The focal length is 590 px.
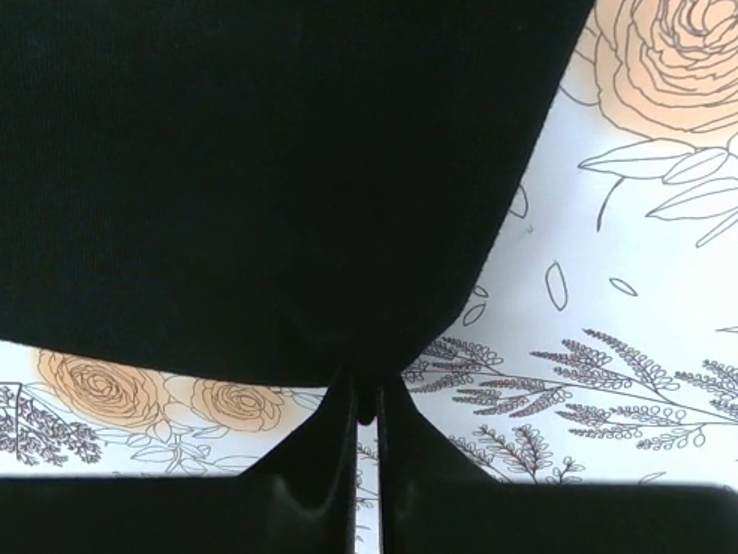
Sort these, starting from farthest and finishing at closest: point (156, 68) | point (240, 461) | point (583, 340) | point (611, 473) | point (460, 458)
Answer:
point (240, 461), point (611, 473), point (583, 340), point (156, 68), point (460, 458)

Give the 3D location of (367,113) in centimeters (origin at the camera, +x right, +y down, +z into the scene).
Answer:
(0.0, -2.9, 10.7)

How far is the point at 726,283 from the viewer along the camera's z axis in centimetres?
11.9

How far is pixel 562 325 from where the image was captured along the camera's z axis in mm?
132

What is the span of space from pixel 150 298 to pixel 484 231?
0.267 feet

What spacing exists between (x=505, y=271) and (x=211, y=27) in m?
0.074

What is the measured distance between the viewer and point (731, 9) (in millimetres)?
90

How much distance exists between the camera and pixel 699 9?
91 mm

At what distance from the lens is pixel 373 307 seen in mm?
134

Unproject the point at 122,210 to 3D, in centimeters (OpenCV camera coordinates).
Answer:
(-5.3, -1.4, 12.8)

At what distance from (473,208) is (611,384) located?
60 millimetres

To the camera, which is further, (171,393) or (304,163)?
(171,393)

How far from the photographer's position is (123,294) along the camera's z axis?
0.143 m

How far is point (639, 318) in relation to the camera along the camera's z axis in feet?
0.417

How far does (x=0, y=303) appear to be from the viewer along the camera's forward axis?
15.1cm

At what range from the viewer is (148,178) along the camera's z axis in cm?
12.2

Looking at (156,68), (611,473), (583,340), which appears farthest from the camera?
(611,473)

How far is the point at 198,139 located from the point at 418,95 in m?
0.044

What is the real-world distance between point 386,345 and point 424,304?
0.016 meters

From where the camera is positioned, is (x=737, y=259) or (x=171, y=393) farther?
(x=171, y=393)

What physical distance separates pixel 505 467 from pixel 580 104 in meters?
0.106

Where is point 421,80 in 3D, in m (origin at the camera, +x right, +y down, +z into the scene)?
(0.009, -0.034, 0.102)
